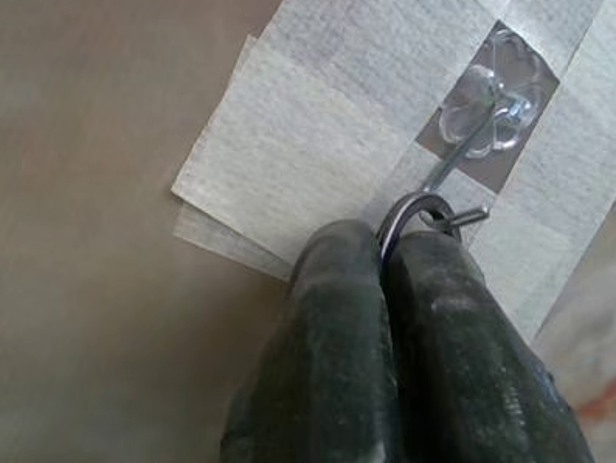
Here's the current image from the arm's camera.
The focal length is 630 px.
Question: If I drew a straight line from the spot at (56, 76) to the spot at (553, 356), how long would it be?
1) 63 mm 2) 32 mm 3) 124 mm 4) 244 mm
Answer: 3)

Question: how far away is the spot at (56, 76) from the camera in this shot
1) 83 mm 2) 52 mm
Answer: 1)

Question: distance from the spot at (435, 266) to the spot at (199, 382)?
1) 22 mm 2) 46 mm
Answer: 2)

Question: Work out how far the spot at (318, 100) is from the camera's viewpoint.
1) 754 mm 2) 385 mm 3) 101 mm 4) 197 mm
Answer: 3)

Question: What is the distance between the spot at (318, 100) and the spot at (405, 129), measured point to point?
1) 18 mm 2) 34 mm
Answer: 1)

